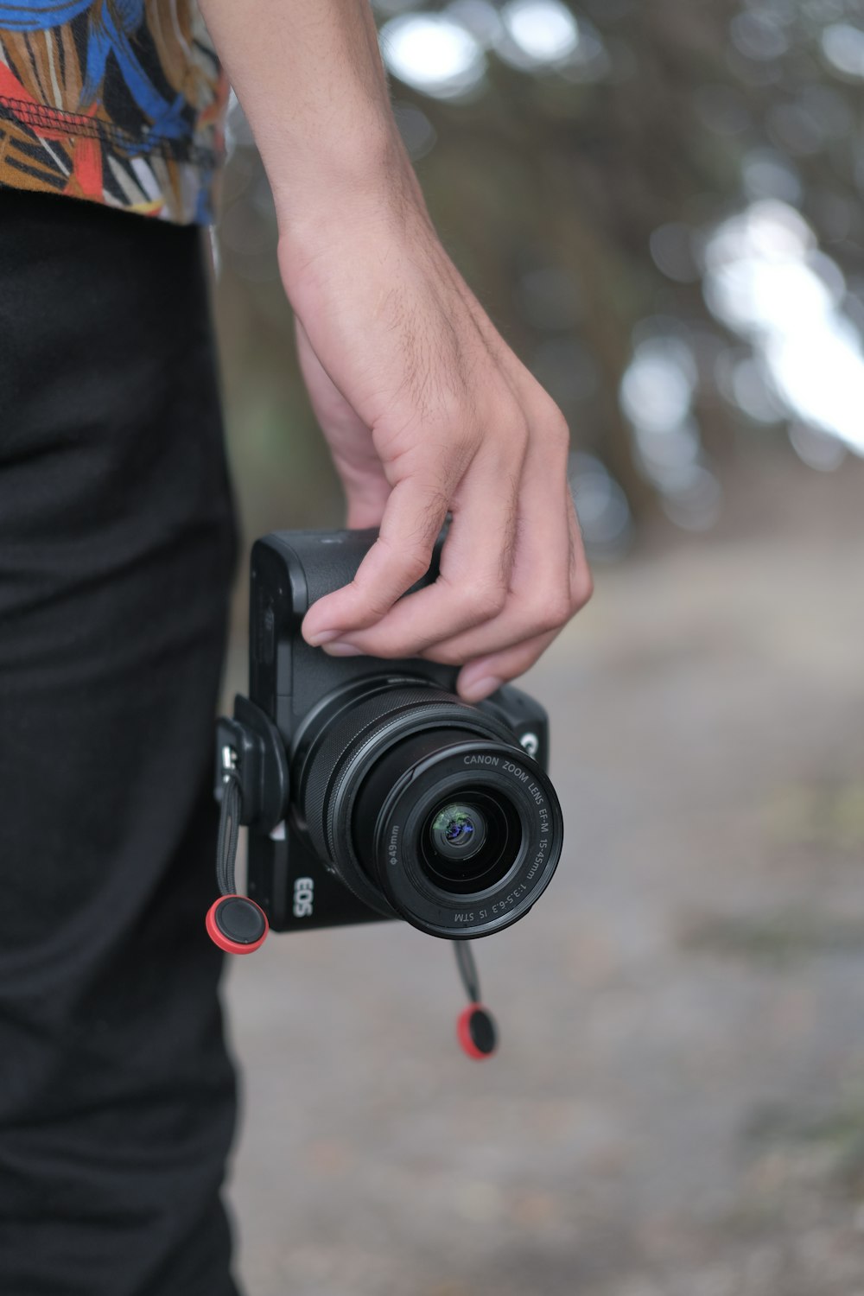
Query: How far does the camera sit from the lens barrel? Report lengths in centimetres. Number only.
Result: 44.5
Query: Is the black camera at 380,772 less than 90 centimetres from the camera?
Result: Yes
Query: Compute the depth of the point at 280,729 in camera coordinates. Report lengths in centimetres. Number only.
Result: 50.3
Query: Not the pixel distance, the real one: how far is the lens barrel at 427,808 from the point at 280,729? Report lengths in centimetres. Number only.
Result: 7.1
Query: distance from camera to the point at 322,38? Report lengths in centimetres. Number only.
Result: 43.7
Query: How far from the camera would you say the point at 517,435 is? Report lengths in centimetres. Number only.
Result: 45.3
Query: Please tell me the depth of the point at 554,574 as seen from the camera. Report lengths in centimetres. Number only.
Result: 46.2
